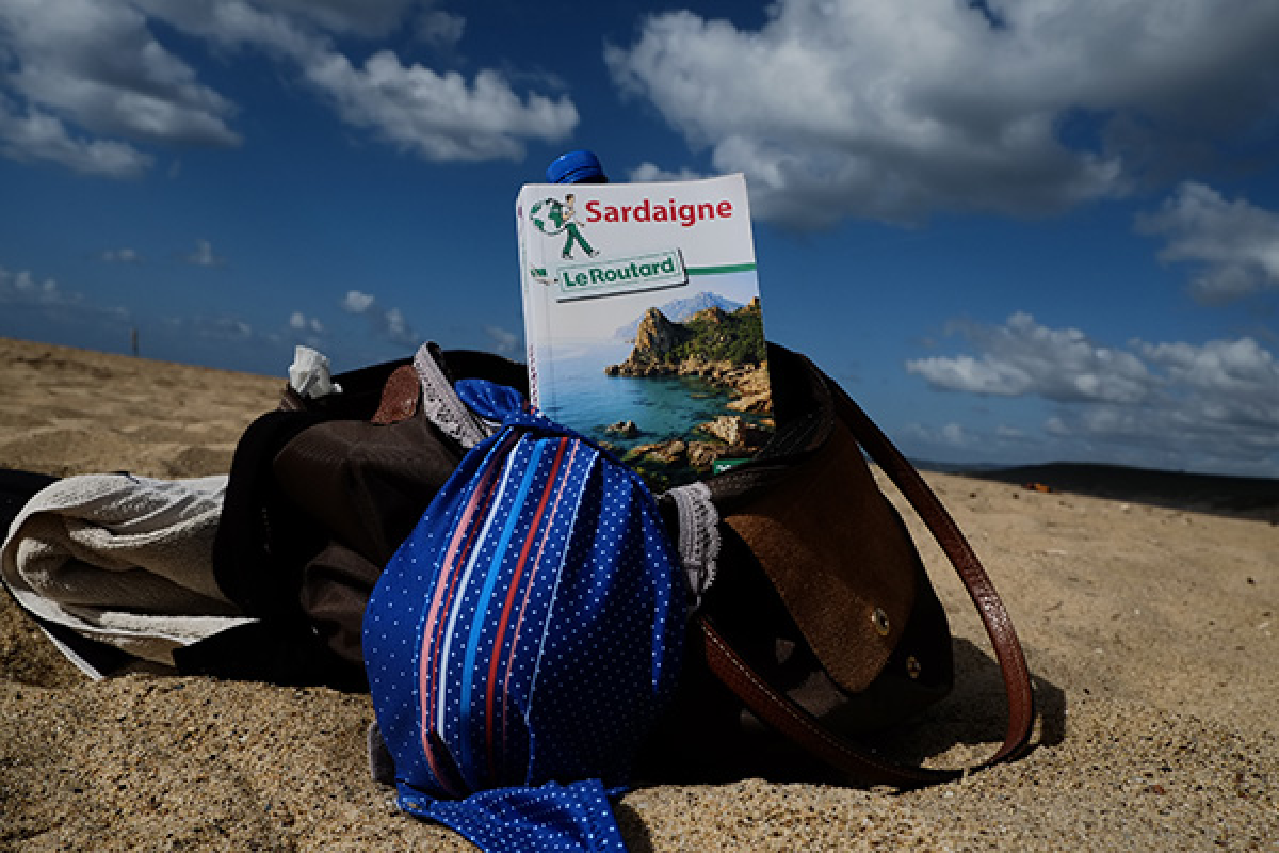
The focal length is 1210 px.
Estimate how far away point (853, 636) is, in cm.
68.1
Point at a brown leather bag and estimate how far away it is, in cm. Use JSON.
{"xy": [823, 606], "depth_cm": 67.6}
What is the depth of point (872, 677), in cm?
68.3
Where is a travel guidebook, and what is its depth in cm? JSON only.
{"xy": [646, 320], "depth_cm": 69.7}
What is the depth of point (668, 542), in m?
0.62
